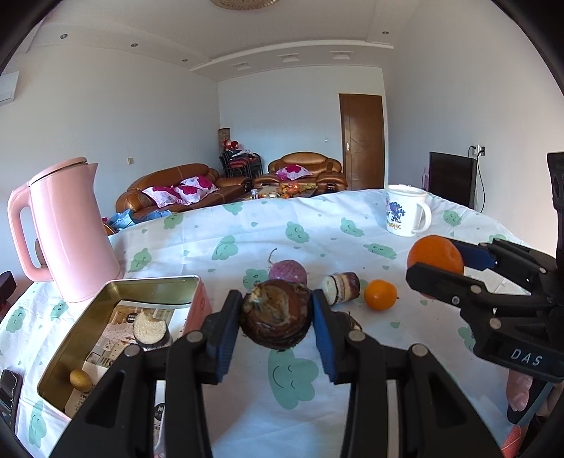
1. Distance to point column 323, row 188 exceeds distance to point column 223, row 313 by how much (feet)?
10.3 ft
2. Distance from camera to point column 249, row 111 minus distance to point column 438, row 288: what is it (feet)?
12.7 ft
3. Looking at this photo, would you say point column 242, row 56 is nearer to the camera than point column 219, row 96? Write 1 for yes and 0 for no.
1
